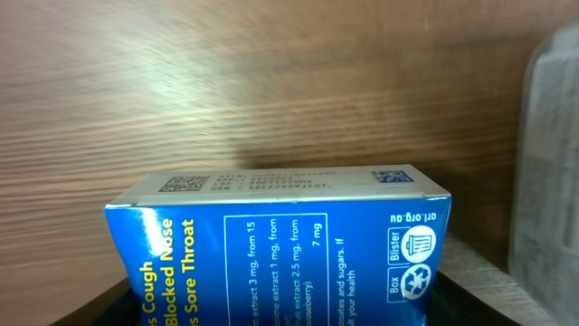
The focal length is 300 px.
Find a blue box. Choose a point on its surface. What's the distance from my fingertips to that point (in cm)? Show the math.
Where the fingertips would meet: pixel (288, 268), depth ≈ 9.5 cm
Blue box: pixel (284, 247), depth ≈ 7.0 cm
Ahead = object depth − fingertip depth = 7.0 − 9.5 = -2.5 cm
Right of the fingertips ≈ -0.1 cm
Down from the fingertips ≈ -1.4 cm
Total distance = √(ahead² + right² + down²) = √((-2.5)² + (-0.1)² + (-1.4)²) = 2.9 cm
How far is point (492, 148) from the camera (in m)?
0.123
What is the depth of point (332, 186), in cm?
7.5
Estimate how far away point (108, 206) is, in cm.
6.9
